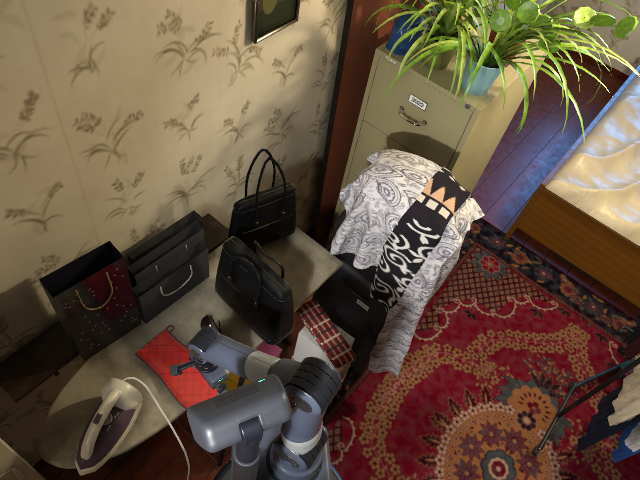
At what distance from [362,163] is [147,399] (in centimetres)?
139.0

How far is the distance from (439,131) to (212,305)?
3.530 feet

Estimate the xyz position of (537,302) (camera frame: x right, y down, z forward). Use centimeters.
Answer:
(124.2, 35.7, 307.9)

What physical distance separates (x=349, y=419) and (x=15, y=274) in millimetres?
1622

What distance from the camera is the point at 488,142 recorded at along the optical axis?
243.1 cm

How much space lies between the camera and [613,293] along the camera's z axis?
319.8 centimetres

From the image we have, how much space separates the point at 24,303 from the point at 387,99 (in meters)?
1.477

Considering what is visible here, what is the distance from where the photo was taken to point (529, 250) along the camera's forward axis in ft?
10.841

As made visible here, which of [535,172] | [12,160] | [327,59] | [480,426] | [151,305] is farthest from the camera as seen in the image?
[535,172]

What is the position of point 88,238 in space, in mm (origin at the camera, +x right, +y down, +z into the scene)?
(-688, -4, 1602)

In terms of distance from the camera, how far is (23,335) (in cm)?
163.5

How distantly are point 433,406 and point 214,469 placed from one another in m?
1.065

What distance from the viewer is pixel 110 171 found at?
1.504m

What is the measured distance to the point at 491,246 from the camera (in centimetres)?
328.1

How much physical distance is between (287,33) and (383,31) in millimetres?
618

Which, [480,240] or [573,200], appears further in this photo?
[480,240]

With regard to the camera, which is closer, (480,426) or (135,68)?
(135,68)

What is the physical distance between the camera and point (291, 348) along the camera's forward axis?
106.39 inches

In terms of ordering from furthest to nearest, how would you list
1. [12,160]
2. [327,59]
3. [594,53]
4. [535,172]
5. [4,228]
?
[594,53], [535,172], [327,59], [4,228], [12,160]

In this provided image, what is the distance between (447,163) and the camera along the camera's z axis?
2149mm

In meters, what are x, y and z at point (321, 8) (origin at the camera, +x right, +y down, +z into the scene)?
(0.005, -0.791, 1.843)

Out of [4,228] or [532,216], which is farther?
[532,216]

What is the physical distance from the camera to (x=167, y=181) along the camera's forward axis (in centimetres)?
174.2
